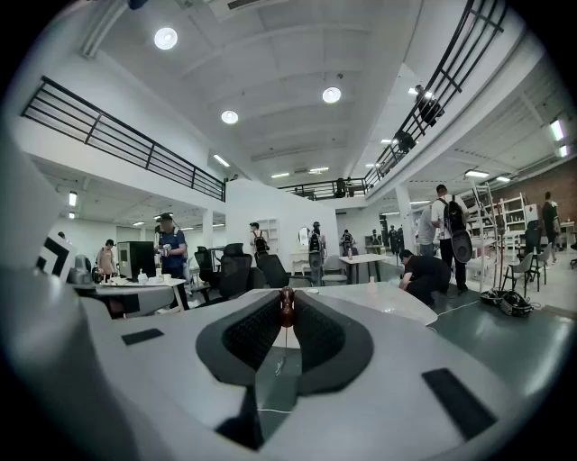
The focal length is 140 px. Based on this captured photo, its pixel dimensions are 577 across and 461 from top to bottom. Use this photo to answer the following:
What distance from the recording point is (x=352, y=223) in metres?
5.550

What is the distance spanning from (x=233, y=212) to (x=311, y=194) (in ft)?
11.021

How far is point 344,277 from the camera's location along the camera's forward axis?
2.027m

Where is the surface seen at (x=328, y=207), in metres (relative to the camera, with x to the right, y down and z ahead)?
(1.158, -0.607, 4.003)

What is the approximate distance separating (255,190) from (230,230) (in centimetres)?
167.8

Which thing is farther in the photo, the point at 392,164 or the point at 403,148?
the point at 392,164

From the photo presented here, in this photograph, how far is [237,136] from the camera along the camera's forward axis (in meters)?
5.366

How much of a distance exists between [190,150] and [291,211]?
4083mm

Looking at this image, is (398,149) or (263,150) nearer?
(398,149)

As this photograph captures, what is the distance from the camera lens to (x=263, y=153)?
6.761 metres

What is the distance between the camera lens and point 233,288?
141.5 centimetres

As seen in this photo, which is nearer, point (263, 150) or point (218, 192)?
point (218, 192)

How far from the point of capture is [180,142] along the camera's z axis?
330.0cm

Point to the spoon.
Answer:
[286,307]

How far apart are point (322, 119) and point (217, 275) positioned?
6.627m

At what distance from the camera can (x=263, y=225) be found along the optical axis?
14.065ft

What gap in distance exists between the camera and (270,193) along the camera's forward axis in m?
4.392

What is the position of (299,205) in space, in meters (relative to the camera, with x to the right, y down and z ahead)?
(0.294, -0.675, 4.147)
